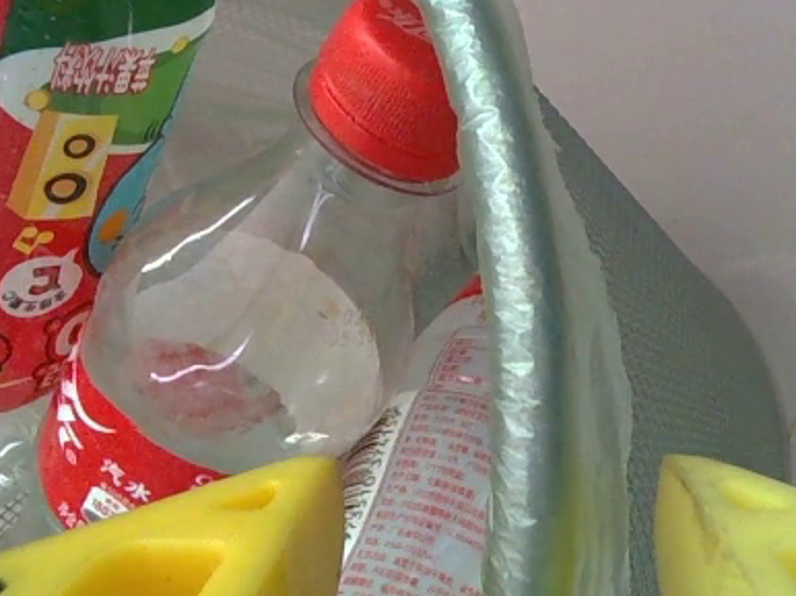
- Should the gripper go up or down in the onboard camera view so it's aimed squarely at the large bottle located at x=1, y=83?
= up
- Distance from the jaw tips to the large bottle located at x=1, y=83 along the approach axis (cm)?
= 5.6
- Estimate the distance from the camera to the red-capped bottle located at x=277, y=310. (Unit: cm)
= 14.6
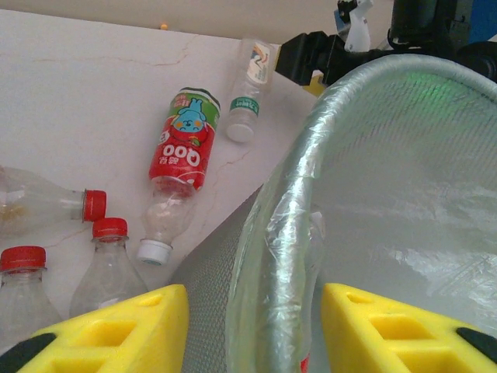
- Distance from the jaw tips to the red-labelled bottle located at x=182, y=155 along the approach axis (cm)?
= 23.1
